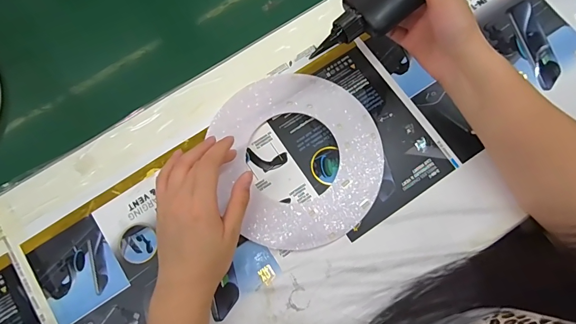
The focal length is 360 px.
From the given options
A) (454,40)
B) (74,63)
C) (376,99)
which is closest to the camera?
(454,40)

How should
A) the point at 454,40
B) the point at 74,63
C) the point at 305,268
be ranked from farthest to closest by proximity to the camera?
the point at 74,63 → the point at 305,268 → the point at 454,40

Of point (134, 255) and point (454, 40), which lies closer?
point (454, 40)

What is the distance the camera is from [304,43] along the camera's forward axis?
442 mm

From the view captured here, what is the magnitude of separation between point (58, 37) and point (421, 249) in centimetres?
56.0

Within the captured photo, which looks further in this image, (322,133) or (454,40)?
(322,133)

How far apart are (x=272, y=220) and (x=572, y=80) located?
38.4cm

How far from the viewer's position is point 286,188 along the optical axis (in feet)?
1.32

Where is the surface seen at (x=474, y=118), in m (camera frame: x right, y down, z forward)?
(0.188, -0.044, 0.367)

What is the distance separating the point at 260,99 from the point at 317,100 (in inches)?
2.54

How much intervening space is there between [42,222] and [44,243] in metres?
0.02

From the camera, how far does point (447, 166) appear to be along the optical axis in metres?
0.41

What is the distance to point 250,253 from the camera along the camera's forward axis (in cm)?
38.1

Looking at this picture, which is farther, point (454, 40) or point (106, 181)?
point (106, 181)

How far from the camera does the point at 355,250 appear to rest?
385mm

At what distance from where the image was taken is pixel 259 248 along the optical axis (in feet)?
1.25

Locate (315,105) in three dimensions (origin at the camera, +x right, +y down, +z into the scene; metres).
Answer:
(0.031, -0.064, 0.413)

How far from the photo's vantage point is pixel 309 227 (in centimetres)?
38.7

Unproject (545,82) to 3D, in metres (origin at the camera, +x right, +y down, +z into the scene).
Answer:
(0.300, -0.093, 0.423)

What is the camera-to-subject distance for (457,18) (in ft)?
1.06

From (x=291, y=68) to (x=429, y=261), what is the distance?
0.874ft

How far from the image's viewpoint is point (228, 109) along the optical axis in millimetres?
411

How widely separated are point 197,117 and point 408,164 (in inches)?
9.79
